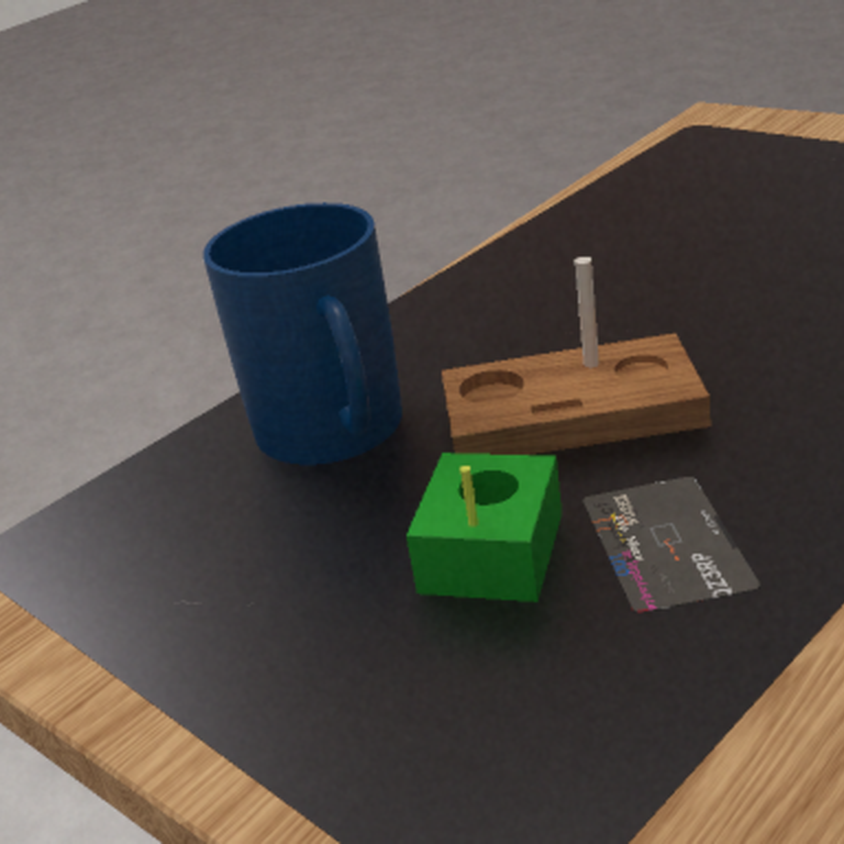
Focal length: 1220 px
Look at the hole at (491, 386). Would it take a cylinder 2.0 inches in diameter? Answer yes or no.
No.

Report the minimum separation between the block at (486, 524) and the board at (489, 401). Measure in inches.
1.4

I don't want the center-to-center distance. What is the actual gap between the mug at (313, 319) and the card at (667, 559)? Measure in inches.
4.4

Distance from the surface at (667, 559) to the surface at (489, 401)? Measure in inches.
6.1

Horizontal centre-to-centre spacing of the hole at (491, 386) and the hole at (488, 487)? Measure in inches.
4.5

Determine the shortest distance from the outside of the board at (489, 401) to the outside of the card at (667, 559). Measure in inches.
1.6

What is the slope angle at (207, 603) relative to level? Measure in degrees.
0

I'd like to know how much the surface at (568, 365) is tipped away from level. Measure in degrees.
0

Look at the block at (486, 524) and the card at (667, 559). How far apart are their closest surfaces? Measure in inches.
0.5

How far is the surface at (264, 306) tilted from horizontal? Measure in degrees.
90

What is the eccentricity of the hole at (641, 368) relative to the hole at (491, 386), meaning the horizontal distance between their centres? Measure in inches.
3.1

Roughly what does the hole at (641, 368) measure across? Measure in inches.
1.1

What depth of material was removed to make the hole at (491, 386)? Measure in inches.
0.3

